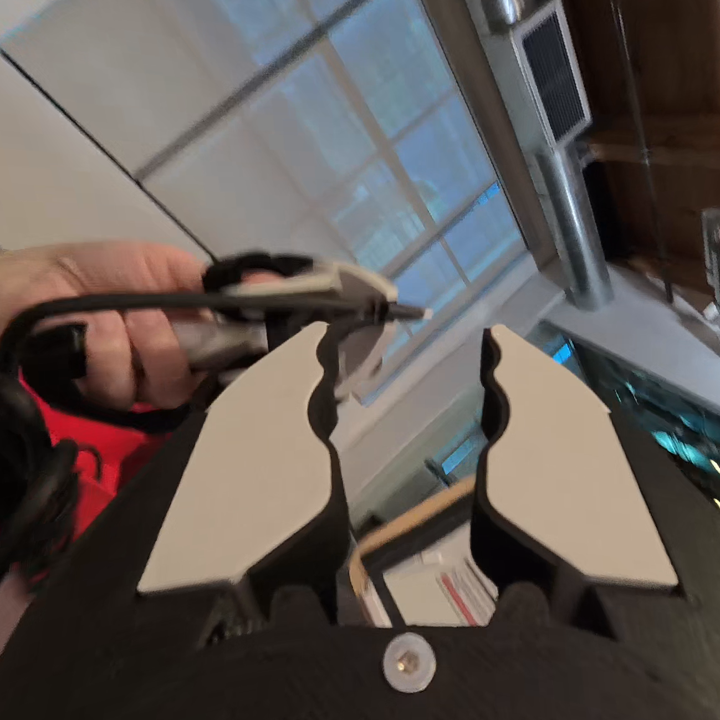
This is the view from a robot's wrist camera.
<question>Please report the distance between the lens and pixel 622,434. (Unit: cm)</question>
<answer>8.1 centimeters</answer>
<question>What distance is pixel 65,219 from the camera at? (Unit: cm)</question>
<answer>256.9 centimeters</answer>
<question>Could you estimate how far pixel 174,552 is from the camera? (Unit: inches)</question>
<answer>2.8 inches</answer>
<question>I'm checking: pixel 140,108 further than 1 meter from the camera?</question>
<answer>yes</answer>
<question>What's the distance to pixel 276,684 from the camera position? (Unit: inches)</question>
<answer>2.0 inches</answer>
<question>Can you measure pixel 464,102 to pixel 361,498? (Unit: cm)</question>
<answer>322.6 centimeters</answer>
